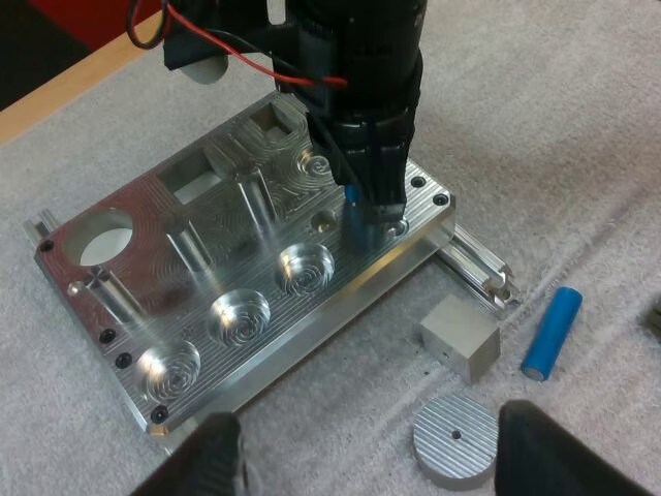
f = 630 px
Question: Nudging the grey ribbed disc at <455, 431> so it sits further from the image's vertical centre line means moving it which way, left or right?
A. left
B. right
Answer: B.

Question: Would shoving the blue cylinder at <544, 348> leftward bring it closer to the middle of the picture?
A. no
B. yes
Answer: B.

Question: If the camera pans left, will the metal block at <462, 336> drift toward the middle of the frame?
A. yes
B. no
Answer: B.

